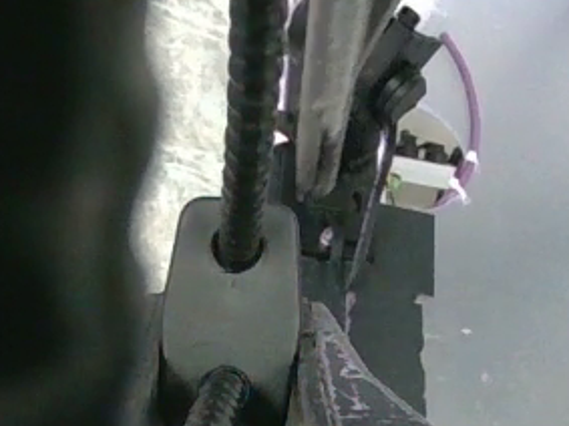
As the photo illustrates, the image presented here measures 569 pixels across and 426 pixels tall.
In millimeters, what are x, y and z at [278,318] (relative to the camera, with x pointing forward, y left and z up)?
(116, 1, -14)

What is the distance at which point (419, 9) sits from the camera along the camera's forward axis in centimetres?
49.7

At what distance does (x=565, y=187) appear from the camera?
2.187 feet

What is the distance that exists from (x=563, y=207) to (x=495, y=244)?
0.07 meters

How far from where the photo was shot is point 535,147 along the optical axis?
0.68m

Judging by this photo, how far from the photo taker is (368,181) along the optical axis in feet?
1.92

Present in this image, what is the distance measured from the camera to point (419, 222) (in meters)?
0.62

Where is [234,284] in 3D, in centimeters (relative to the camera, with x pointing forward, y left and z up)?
(11.7, 0.7, -1.0)

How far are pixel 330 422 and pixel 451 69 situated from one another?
2.106 ft

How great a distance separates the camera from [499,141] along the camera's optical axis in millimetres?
675

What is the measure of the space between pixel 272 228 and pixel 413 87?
0.43 m

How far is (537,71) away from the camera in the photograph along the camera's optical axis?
72.7cm

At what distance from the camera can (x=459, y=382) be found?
0.56 meters

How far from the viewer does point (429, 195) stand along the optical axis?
62.7 centimetres

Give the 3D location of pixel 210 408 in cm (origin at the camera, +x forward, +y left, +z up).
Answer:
(10.4, 0.9, -2.4)
